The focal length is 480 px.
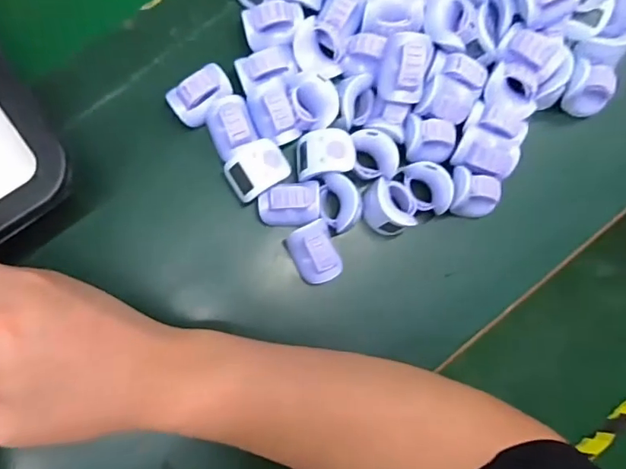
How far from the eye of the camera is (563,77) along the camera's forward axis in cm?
36.5

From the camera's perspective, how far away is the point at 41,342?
0.199 metres

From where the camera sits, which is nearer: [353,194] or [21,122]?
[21,122]

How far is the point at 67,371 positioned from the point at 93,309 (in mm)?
32

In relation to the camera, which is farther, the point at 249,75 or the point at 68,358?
the point at 249,75

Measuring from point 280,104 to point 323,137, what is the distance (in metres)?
0.036

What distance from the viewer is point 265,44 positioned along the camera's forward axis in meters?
0.347

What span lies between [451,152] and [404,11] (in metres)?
0.101

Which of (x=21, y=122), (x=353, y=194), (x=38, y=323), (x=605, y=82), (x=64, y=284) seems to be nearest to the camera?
(x=38, y=323)

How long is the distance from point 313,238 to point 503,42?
19.3 centimetres

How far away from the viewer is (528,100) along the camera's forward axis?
1.176ft

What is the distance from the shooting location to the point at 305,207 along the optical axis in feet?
1.062

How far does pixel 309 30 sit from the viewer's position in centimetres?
33.7

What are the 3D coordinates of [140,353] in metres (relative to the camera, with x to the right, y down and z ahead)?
(-0.087, 0.059, 0.229)

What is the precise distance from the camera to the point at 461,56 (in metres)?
0.352

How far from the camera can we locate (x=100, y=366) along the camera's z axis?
0.215 m

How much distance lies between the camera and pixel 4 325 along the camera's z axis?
0.625 ft

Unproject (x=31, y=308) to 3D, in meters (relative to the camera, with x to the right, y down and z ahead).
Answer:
(-0.125, 0.033, 0.199)

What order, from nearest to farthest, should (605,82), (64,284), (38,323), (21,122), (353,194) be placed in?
(38,323)
(64,284)
(21,122)
(353,194)
(605,82)

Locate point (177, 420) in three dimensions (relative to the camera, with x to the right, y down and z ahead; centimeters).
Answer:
(-7.0, 9.6, 23.4)

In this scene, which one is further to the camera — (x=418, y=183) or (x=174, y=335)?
(x=418, y=183)

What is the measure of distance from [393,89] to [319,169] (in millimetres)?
70

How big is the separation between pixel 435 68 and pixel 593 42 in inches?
4.72
